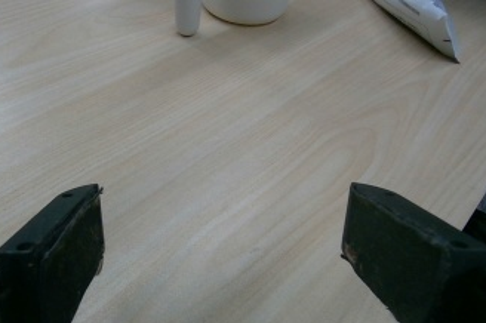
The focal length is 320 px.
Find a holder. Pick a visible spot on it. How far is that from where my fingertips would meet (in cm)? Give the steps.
Where the fingertips would meet: pixel (226, 199), depth: about 11.4 cm
Holder: pixel (185, 18), depth: about 22.3 cm
Ahead = object depth - fingertip depth = 22.3 - 11.4 = 10.9 cm
Right of the fingertips: about -1.8 cm
Down from the fingertips: about -11.9 cm
Straight-line distance = sqrt(ahead^2 + right^2 + down^2) = sqrt(10.9^2 + (-1.8)^2 + (-11.9)^2) = 16.2 cm
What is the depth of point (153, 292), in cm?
12.4
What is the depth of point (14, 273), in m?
0.06
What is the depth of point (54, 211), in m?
0.08
